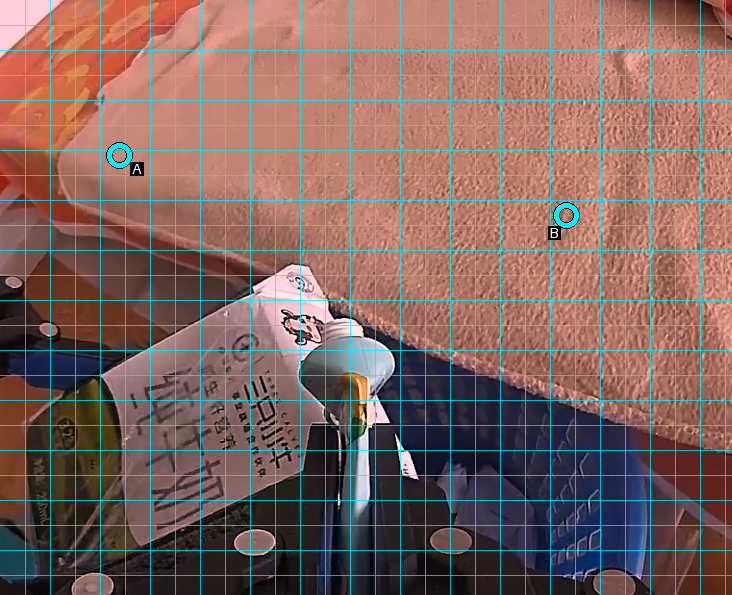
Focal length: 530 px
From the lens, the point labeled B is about 17.4 cm away.
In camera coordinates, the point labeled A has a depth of 27.5 cm.
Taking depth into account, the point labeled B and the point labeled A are 24.3 cm apart.
